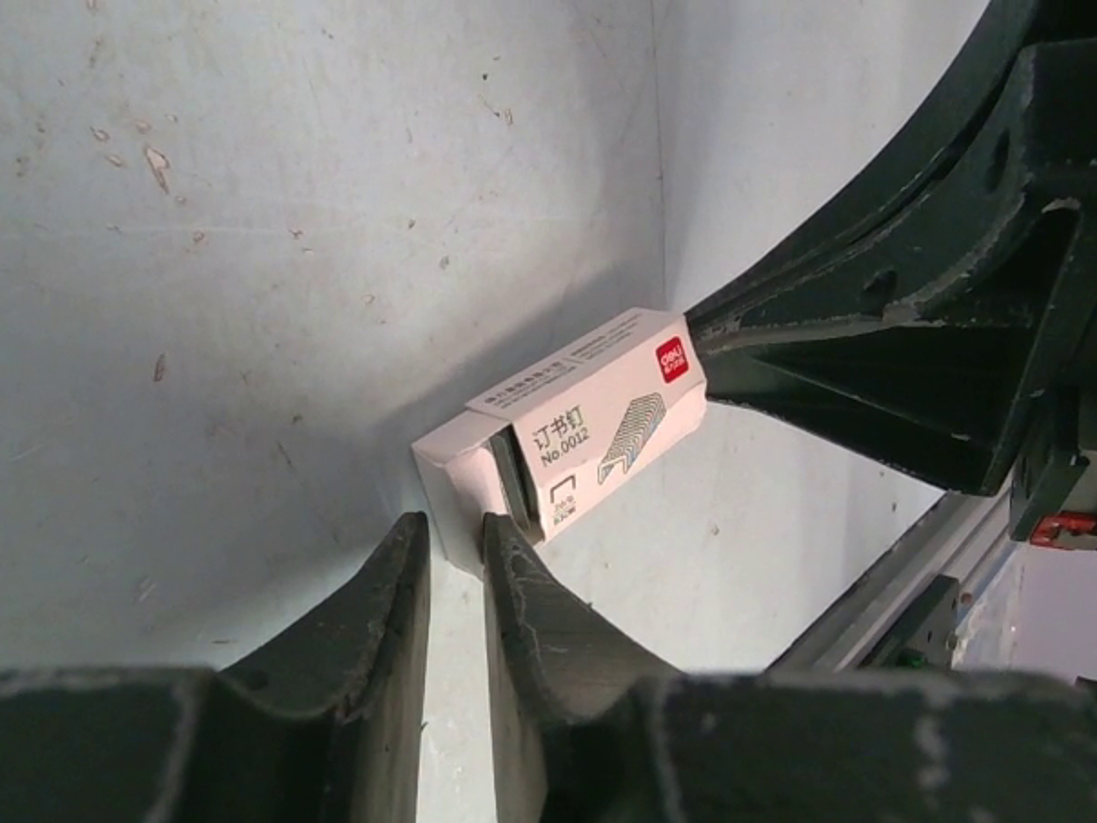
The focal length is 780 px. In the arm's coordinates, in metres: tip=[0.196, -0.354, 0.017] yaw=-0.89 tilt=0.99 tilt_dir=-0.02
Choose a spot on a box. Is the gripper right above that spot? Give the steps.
Box: pixel (573, 426)
Going straight down, the gripper lands at: (453, 531)
Gap right in the picture ≈ 0.024 m
Gap up in the picture ≈ 0.019 m
Picture right, in the arm's axes = (cos(yaw), sin(yaw)) = (cos(-0.89), sin(-0.89)) = (0.629, -0.777)
Picture up, in the arm's axes = (-sin(yaw), cos(yaw)) = (0.777, 0.629)
Move = gap right × picture right + gap up × picture up = 0.024 × (0.629, -0.777) + 0.019 × (0.777, 0.629) = (0.030, -0.007) m
Target = tip + move = (0.196, -0.354) + (0.030, -0.007) = (0.226, -0.361) m
Distance to move = √(0.030² + (-0.007)²) = 0.031 m
Lined up (within 0.02 m)? 0.031 ≥ 0.02, so no
